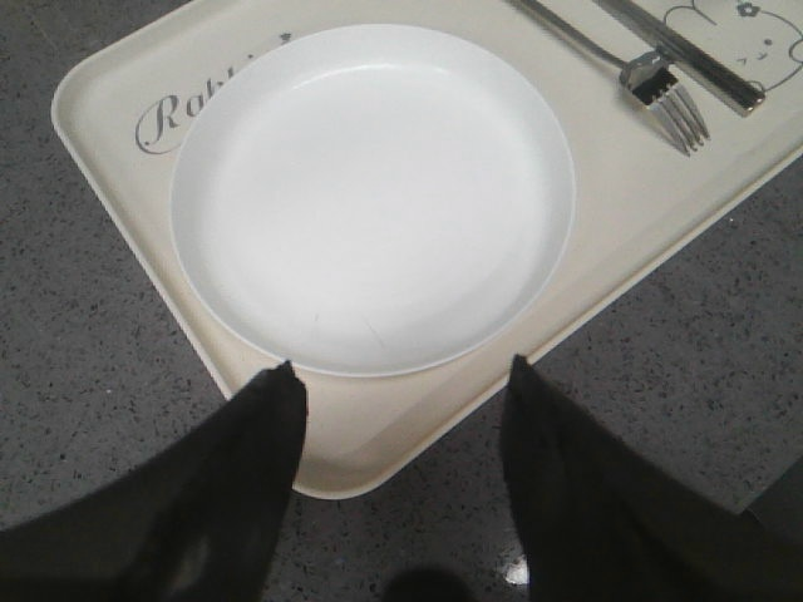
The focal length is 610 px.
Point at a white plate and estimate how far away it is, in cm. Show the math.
Position in the image: (372, 212)
Endpoints: (172, 200), (572, 200)
Span in the image = 572 - 172 = 400 px
Real span ≈ 18.3 cm
Distance = focal length · real span / span in the image = 610 · 18.3 / 400 = 27.9 cm
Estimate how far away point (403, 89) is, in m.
0.32
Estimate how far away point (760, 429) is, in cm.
24.9
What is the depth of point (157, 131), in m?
0.32
